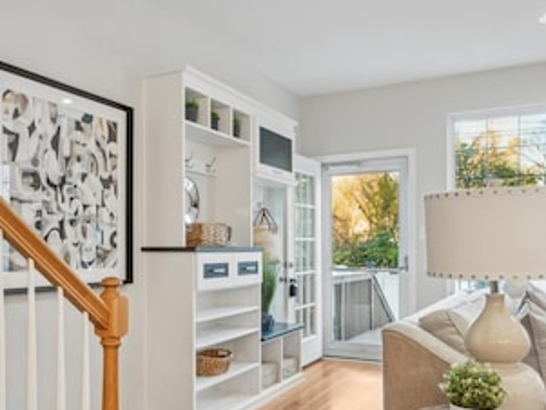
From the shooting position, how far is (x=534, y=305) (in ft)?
9.50

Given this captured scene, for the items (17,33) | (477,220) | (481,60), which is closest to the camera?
(477,220)

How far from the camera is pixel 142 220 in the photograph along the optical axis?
3.46 meters

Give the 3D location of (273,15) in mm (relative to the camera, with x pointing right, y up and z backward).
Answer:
(-26, 1267, -4067)

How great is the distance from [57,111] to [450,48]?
3.26 metres

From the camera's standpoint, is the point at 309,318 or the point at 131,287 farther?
the point at 309,318

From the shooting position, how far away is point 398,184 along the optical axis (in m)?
5.81

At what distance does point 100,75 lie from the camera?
3217mm

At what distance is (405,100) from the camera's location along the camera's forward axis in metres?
5.80

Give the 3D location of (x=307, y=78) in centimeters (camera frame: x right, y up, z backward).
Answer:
(28, 115, -556)

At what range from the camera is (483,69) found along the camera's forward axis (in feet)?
18.0

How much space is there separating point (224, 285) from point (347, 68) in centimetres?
251

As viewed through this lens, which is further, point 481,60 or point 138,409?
point 481,60

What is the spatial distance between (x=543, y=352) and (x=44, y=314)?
218 centimetres

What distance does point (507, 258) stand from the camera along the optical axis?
1.81 metres

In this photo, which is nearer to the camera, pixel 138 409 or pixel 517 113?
pixel 138 409

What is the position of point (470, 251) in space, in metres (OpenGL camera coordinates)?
(0.58, -0.15, -1.85)

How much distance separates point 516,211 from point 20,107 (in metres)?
2.09

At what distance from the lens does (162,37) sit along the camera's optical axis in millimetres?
3818

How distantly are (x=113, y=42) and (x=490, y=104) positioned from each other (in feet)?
11.6

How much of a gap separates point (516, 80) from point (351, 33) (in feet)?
5.86

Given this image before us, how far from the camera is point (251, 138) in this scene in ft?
14.1

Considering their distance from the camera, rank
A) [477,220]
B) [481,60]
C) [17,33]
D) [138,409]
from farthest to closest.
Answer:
[481,60] → [138,409] → [17,33] → [477,220]
